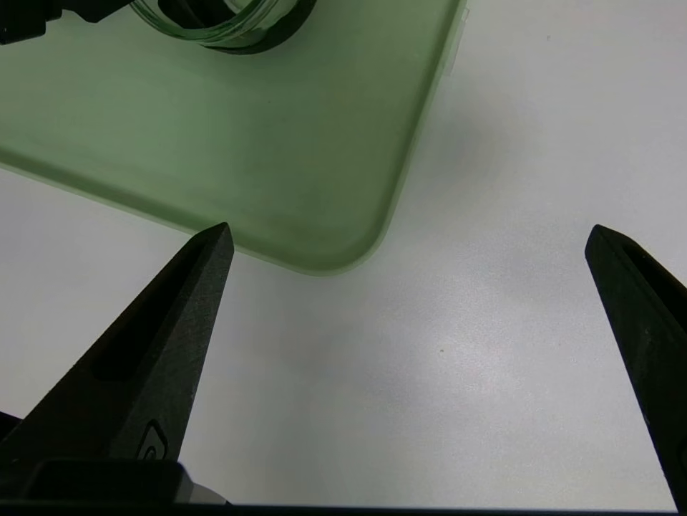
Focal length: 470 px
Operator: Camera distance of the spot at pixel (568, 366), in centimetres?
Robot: 23.2 centimetres
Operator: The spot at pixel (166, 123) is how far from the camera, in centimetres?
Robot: 23.7 centimetres
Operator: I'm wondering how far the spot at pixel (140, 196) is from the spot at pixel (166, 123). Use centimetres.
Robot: 4.0 centimetres
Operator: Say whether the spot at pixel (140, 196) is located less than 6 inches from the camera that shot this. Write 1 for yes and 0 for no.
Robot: 0
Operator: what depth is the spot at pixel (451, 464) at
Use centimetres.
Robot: 24.9 centimetres
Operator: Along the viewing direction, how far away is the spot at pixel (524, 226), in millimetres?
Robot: 224 millimetres
